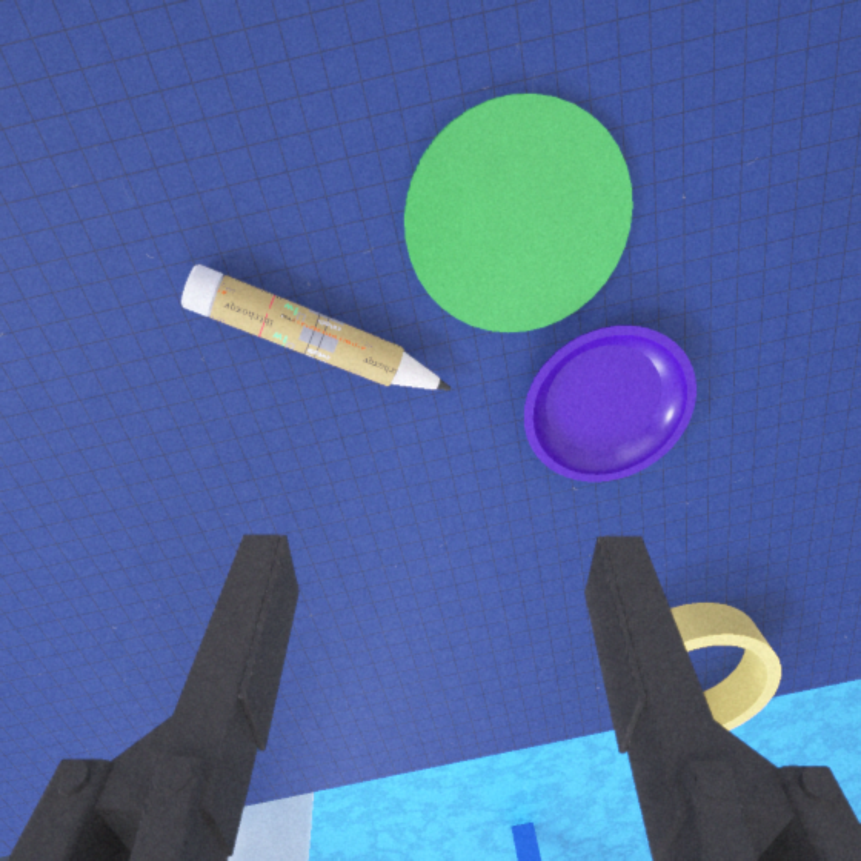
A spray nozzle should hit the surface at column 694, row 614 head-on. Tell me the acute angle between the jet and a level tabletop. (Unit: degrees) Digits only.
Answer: 0
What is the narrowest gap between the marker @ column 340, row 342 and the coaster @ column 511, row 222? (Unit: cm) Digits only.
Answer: 2
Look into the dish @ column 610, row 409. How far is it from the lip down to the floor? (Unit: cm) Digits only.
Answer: 1
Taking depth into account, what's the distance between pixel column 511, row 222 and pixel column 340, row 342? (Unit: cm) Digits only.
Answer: 8
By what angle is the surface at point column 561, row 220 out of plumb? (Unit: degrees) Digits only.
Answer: 90
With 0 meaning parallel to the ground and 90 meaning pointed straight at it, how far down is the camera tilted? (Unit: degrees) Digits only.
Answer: 61
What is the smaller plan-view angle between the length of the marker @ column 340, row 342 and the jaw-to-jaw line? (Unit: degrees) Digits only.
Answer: 26
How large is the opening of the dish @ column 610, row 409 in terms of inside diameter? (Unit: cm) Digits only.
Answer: 7
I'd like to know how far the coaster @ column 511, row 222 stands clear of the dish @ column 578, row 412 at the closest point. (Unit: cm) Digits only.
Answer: 1
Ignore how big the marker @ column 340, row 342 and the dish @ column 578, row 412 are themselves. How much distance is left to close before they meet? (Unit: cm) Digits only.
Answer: 3
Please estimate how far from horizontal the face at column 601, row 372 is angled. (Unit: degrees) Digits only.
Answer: 0
